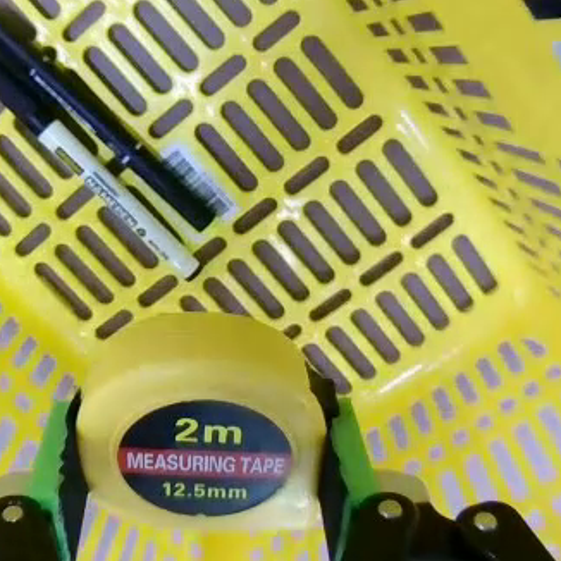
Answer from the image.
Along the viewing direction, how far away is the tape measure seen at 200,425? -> The tape measure seen at 200,425 is at a depth of 11.9 centimeters.
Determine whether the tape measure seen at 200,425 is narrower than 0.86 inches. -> no
